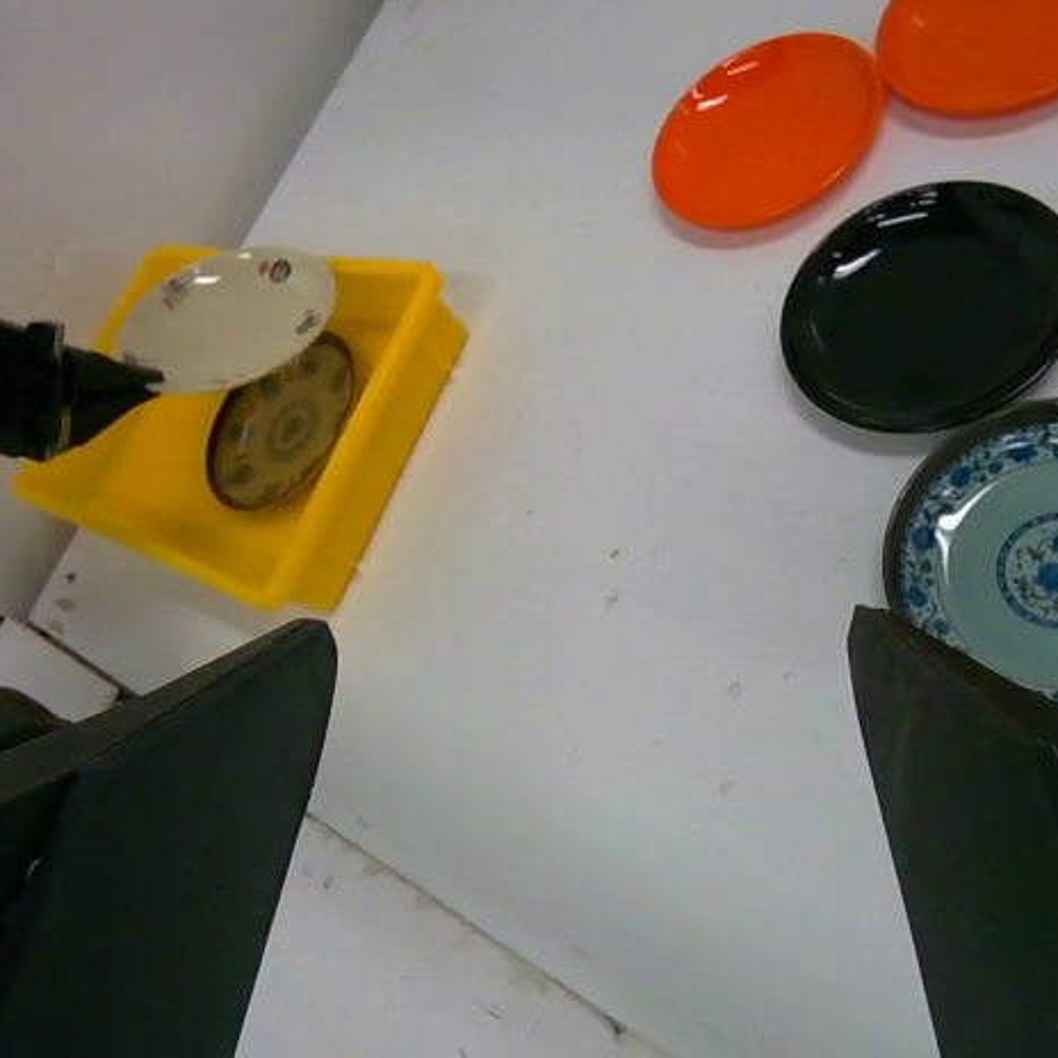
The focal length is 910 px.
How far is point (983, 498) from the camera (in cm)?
41.4
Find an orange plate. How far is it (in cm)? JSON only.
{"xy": [778, 121], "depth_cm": 56.6}
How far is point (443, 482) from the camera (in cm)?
58.8
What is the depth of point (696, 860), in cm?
41.6
